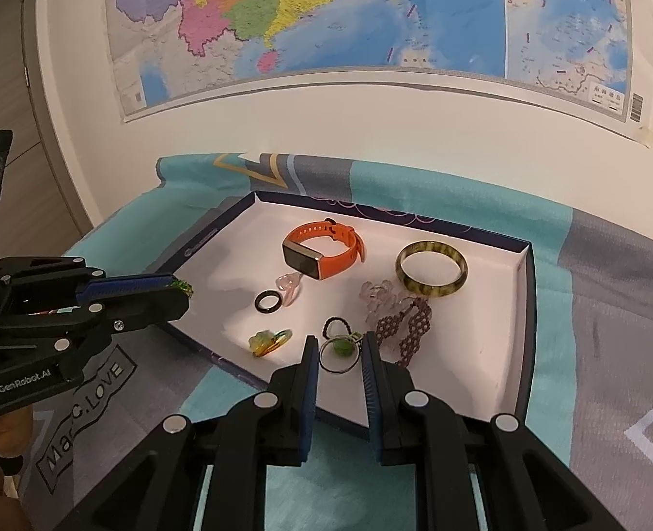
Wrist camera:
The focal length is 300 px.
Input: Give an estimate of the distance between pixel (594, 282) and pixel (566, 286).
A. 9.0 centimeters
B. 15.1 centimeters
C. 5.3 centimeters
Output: C
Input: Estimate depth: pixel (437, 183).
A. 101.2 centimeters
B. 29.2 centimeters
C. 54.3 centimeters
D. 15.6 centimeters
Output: B
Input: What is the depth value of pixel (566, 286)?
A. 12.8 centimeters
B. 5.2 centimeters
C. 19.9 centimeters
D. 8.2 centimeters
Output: C
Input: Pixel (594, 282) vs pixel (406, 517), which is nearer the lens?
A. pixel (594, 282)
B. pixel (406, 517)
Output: B
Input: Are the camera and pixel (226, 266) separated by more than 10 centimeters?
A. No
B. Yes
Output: B
